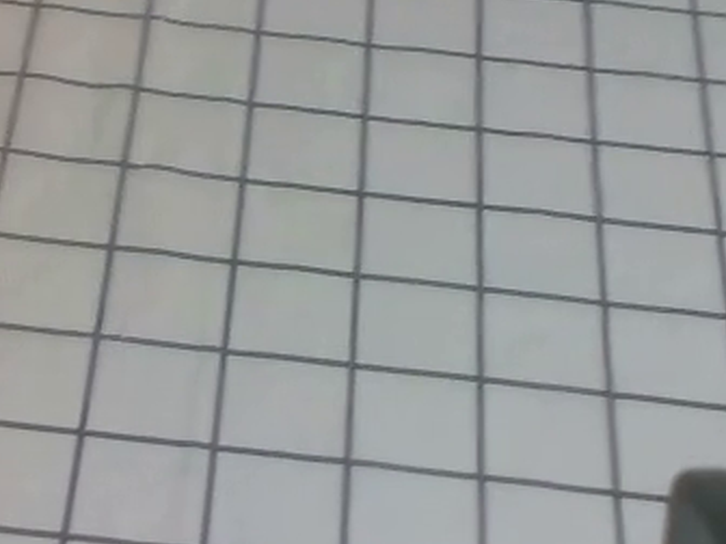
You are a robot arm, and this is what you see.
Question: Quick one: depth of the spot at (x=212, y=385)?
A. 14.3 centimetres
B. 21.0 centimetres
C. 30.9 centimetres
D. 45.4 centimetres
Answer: D

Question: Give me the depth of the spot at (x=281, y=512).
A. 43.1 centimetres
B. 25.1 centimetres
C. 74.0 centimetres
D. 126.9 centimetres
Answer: A

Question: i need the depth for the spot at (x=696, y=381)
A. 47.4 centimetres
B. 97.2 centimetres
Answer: A

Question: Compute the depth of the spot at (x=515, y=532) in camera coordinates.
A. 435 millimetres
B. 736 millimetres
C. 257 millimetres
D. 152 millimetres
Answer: A

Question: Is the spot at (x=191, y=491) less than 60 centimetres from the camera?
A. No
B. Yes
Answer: B

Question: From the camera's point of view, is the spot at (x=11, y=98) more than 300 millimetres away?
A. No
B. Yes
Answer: B

